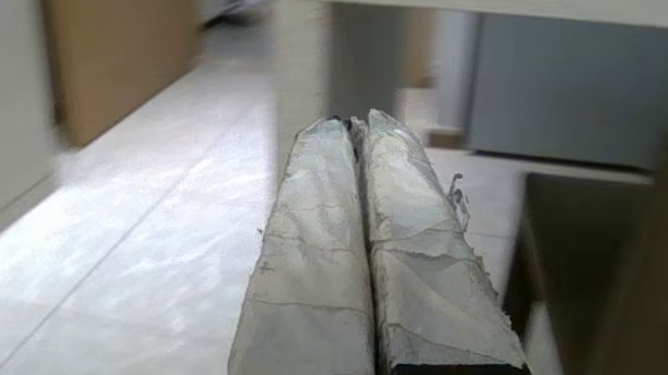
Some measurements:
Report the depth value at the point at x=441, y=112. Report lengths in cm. 240.3 centimeters
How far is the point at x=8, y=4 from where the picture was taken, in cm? 173.7 centimeters
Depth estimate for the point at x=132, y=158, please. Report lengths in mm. 2248 millimeters
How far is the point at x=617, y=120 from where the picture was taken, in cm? 224.9 centimeters
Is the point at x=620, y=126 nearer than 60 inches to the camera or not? no
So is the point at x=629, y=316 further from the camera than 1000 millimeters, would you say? no
